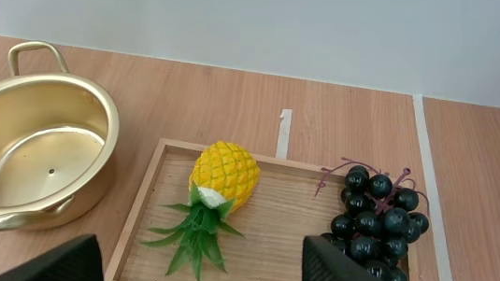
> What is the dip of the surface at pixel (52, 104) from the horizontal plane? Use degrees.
84 deg.
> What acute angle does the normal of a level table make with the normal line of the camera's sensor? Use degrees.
37 deg.
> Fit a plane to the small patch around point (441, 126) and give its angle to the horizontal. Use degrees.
0 deg.
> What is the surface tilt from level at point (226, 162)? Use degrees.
1 deg.
